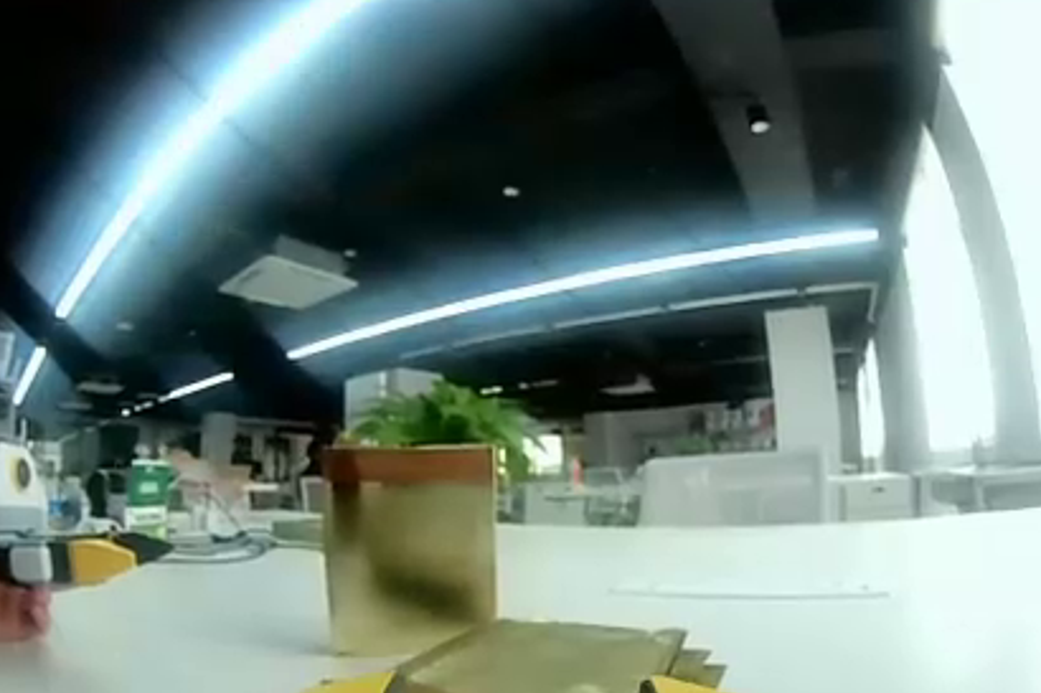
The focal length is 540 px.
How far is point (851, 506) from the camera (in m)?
2.477
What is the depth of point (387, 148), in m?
2.752
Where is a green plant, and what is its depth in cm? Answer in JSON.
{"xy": [448, 415], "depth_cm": 96.4}
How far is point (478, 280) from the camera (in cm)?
439.0
